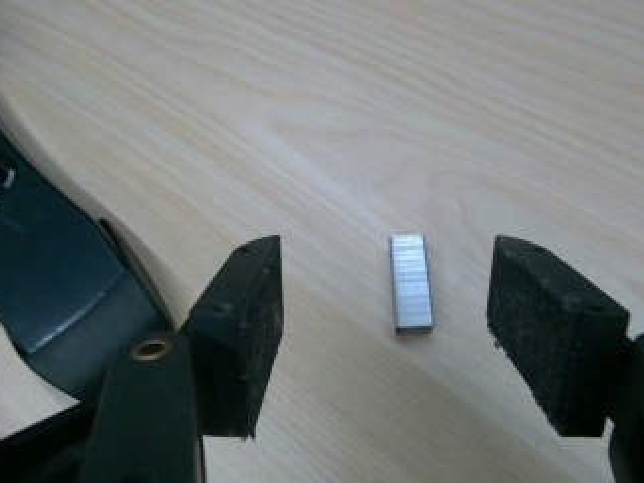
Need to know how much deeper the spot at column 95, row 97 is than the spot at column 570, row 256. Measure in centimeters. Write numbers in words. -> Seven centimetres.
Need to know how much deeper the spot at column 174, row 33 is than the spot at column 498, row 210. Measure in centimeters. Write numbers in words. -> Seven centimetres.
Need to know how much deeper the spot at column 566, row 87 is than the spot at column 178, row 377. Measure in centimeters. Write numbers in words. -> Twelve centimetres.
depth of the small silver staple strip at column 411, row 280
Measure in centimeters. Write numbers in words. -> Fifteen centimetres.
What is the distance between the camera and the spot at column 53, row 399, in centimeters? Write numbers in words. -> Seventeen centimetres.
